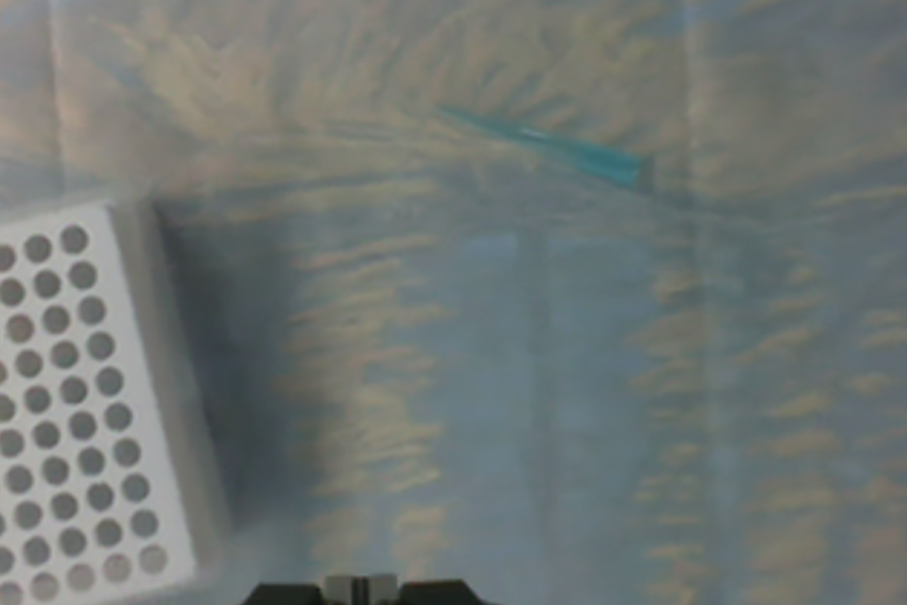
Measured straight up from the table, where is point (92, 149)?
0.000 m.
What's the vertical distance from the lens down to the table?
0.428 m.
